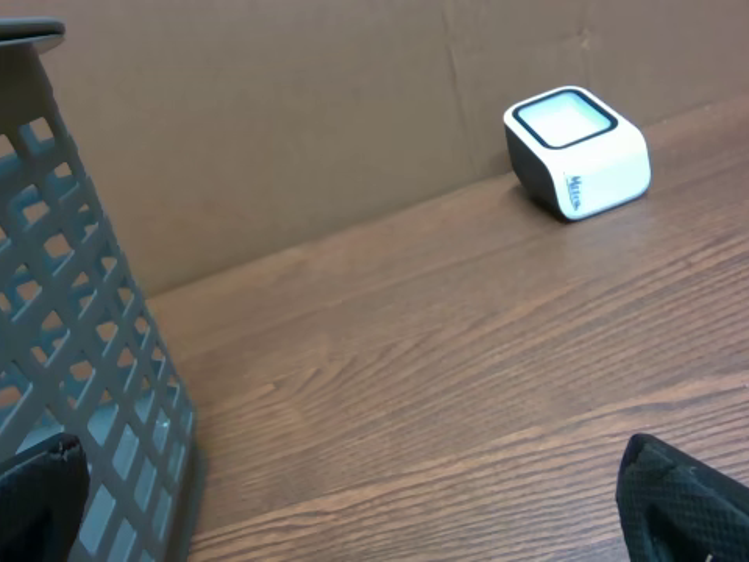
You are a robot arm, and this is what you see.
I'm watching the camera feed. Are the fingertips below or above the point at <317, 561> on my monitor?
above
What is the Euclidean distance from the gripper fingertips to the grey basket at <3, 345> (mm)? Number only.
144
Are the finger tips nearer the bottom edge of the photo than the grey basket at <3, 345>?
yes
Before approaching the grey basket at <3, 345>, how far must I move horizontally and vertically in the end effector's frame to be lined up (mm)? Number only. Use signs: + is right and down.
[-119, 25]
